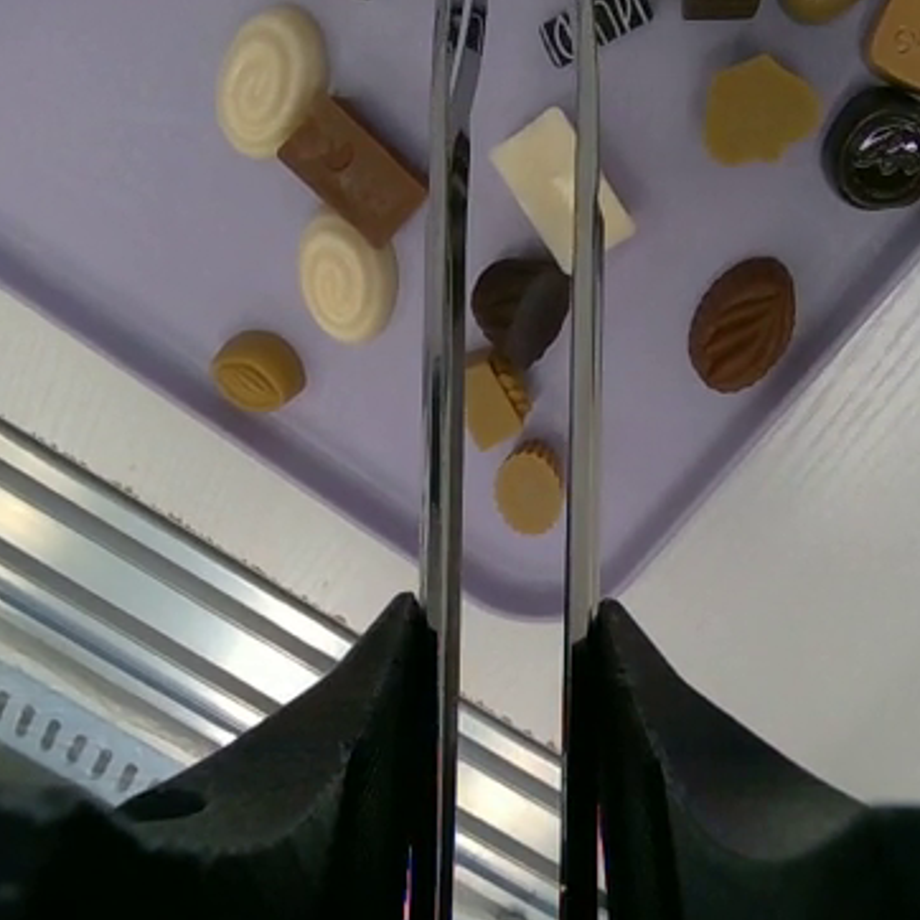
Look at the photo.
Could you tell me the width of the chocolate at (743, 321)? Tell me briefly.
I'd put it at 1.0 in.

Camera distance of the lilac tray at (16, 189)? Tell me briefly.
It's 11.1 in away.

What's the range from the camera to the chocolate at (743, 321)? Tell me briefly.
The camera is 9.9 in from the chocolate at (743, 321).

